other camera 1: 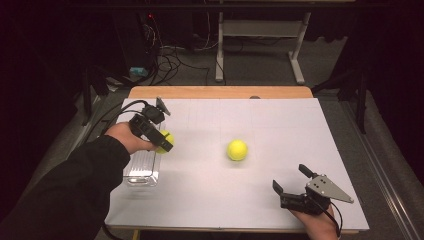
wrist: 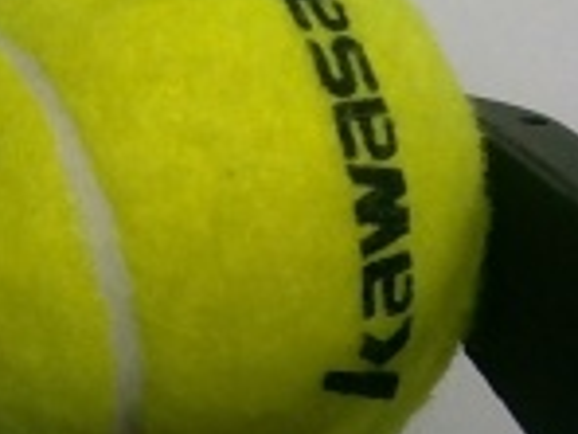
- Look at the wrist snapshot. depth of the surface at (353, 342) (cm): 6.4
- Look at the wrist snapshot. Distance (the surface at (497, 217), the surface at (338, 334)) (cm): 3.8
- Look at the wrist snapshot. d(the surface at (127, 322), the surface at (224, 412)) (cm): 1.0
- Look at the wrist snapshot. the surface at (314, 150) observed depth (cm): 6.1
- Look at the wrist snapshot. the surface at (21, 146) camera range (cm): 5.8
